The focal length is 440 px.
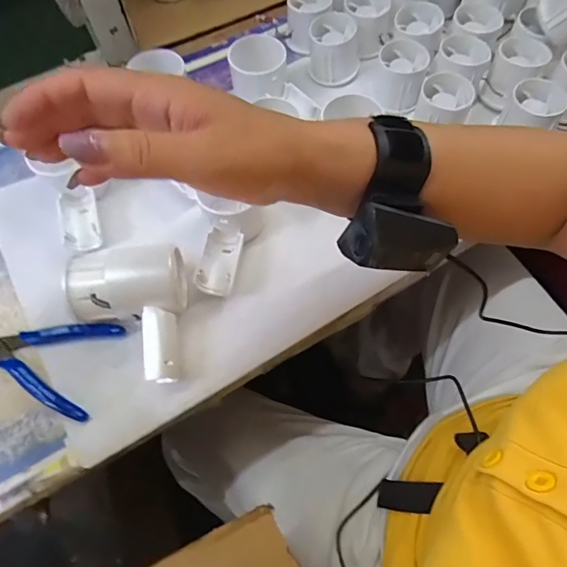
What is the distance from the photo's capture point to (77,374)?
0.361 metres

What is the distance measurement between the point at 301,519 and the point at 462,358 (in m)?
0.271

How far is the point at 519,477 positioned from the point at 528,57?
41.8 centimetres

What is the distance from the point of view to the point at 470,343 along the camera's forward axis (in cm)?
55.7

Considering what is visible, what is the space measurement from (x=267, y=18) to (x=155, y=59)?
182 mm

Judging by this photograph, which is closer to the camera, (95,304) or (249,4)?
(95,304)

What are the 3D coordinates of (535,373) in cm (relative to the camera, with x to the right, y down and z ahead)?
(27.3, 9.7, 47.8)

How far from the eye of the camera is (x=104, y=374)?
362 millimetres

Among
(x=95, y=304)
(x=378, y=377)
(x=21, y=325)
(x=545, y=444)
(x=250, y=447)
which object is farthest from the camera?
(x=378, y=377)

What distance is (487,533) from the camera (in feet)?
0.716

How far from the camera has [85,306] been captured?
1.143ft

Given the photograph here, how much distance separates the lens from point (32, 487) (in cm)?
32.9

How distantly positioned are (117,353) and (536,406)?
30.4cm

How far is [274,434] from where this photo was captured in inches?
20.99

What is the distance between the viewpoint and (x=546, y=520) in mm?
199

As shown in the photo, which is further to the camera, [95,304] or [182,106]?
[95,304]

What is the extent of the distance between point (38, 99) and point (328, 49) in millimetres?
340

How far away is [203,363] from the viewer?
0.373 metres

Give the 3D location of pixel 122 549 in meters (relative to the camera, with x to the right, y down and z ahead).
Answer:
(-0.242, 0.401, 0.665)

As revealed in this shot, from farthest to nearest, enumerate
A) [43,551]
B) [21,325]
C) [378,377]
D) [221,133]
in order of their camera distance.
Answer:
[378,377], [43,551], [21,325], [221,133]

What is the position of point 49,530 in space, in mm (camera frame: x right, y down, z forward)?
(-331, 350, 627)

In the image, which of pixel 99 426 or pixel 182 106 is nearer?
pixel 182 106

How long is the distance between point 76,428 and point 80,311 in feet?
0.299
